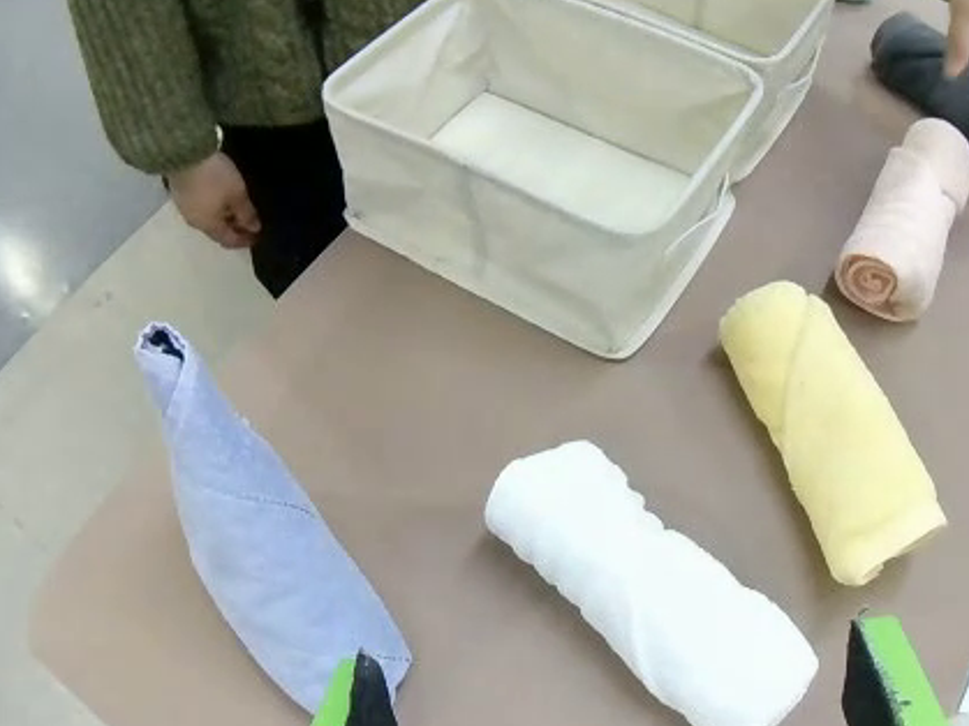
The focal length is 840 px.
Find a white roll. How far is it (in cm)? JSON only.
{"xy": [708, 646], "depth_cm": 45.6}
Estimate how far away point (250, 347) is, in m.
0.630
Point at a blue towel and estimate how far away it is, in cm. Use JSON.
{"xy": [271, 565], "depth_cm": 44.3}
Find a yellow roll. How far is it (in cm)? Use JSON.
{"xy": [859, 477], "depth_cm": 51.1}
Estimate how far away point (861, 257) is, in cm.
61.1
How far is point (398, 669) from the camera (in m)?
0.493
